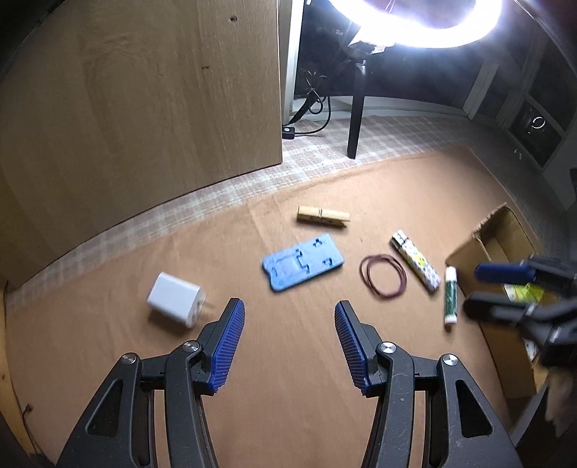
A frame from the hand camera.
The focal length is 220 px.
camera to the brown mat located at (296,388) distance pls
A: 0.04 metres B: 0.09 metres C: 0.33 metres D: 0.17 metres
D
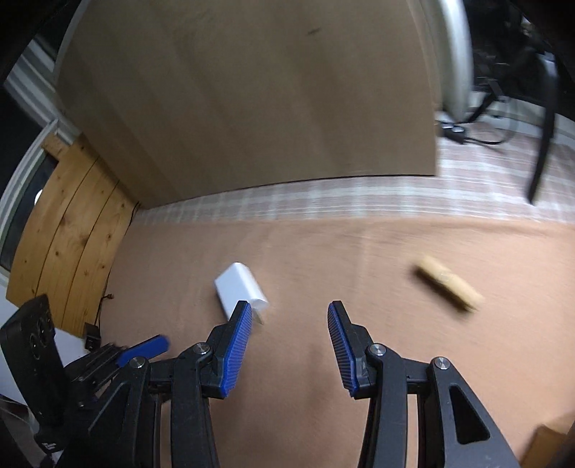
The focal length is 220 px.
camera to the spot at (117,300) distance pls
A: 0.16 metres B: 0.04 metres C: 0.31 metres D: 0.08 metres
C
